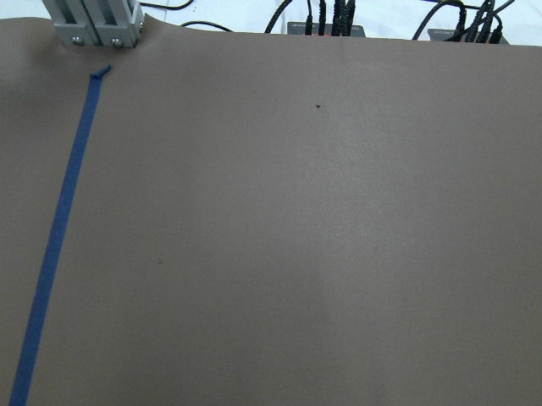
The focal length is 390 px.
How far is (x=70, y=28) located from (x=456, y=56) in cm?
33.5

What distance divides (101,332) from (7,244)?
94mm

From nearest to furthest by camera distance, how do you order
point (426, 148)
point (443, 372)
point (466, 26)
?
point (443, 372)
point (426, 148)
point (466, 26)

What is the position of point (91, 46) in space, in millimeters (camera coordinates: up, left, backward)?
(136, 157, -341)

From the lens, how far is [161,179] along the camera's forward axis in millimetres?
295

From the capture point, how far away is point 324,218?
287 millimetres

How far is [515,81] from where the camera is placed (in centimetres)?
34.6

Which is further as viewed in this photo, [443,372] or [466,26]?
[466,26]

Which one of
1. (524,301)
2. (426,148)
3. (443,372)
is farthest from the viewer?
(426,148)

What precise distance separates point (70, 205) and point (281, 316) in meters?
0.170

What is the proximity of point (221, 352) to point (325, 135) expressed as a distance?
180 mm

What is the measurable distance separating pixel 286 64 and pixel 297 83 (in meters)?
0.022

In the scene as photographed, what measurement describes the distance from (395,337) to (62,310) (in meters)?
0.218

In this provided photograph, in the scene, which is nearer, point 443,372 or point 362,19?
point 443,372

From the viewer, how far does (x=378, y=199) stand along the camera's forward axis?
0.969 ft

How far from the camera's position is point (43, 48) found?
0.341 meters

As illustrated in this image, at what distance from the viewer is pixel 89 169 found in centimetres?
29.6

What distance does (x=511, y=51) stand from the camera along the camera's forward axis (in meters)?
0.360

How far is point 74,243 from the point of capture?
0.894 feet

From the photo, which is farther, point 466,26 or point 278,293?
point 466,26

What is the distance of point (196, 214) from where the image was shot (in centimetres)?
28.5

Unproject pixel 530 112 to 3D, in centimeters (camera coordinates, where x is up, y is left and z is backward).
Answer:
(7.6, -22.0, -33.3)

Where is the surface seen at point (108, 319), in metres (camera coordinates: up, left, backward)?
(-0.076, 0.105, -0.253)
